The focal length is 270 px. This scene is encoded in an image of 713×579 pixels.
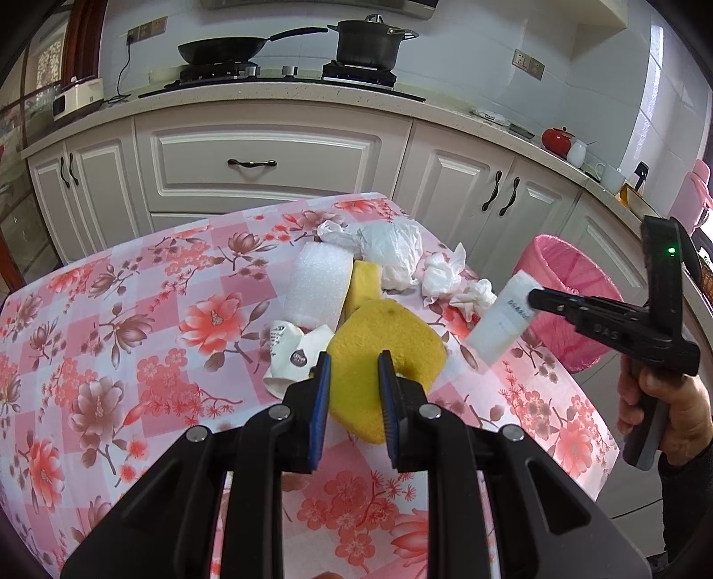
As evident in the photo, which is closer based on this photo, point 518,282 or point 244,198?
point 518,282

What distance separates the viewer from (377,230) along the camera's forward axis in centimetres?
32.1

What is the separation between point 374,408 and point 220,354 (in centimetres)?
18.4

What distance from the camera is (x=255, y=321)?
0.269 meters

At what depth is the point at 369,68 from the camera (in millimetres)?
608

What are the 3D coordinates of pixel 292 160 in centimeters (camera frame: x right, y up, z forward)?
(-15.3, 32.3, 60.1)

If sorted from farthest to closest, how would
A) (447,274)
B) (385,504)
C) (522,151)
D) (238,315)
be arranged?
(522,151) > (447,274) > (238,315) > (385,504)

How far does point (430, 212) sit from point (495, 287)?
1.406 ft

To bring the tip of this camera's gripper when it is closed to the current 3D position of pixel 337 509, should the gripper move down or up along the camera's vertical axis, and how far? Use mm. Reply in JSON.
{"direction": "down", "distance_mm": 128}

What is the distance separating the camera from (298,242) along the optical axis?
37.4cm

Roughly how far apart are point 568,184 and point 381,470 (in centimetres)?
89.1

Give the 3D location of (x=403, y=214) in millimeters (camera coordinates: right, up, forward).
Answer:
(88, 144, 485)

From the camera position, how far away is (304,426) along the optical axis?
0.075 metres

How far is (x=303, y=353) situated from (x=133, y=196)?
2.790 ft

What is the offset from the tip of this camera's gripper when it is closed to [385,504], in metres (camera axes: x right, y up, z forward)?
(0.024, -0.130, 0.036)

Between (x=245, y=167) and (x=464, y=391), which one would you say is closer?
(x=464, y=391)

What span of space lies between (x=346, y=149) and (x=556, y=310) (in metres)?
0.563

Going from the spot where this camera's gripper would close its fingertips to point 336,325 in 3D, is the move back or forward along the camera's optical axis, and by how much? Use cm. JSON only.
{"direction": "forward", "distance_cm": 12.1}

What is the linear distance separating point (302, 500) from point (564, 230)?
0.988 meters

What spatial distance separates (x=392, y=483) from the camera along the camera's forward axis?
18.0cm

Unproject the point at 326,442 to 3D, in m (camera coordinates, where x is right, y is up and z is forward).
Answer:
(-0.023, -0.120, 0.198)

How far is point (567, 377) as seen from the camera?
27.9 cm

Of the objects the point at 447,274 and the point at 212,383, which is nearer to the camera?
the point at 212,383

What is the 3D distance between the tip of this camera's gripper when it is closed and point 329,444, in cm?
11.2

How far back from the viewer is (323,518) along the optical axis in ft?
0.499

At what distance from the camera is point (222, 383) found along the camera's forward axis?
215 mm

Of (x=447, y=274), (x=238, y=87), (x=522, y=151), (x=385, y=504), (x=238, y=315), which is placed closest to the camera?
(x=385, y=504)
